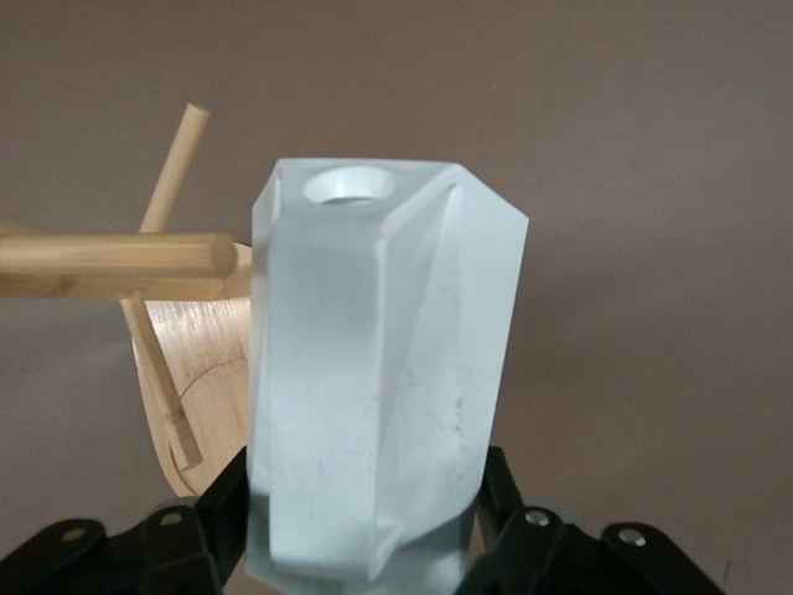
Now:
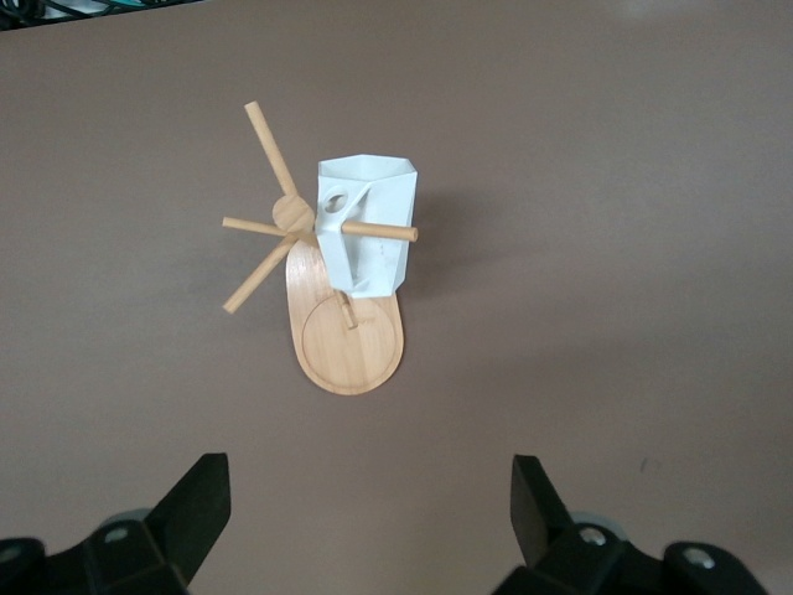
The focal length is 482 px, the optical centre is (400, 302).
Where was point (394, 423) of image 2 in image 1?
hidden
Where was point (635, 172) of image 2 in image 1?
[664, 133]
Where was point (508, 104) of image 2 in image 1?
[466, 43]
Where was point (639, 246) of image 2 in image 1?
[683, 241]
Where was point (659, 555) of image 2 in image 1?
on the gripper
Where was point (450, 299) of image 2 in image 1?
hidden
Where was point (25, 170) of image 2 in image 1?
out of view
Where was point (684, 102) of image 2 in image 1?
[724, 23]
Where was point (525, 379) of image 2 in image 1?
[536, 464]
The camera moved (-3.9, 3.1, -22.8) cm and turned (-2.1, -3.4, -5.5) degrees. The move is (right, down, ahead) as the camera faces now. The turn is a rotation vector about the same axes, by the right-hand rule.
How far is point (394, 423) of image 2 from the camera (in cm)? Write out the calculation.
In image 1: hidden, so can't triangulate
Estimated depth ≈ 62.1 cm
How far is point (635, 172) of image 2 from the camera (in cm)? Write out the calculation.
In image 1: (664, 133)
Lens distortion: small
Without the rotation = (664, 133) rotated by (2.1, 3.4, 5.5) degrees = (723, 135)
Parallax in x = 723 - 635 = 88 px
Pixels from centre = 723 - 400 = 323 px
Depth = (focal length × move right - pixels from centre × move ahead) / parallax = (482 × (-3.9) - 323 × (-22.8)) / 88 = (-1879.8 - (-7364.4)) / 88 = 5484.6 / 88 = 62.3 cm
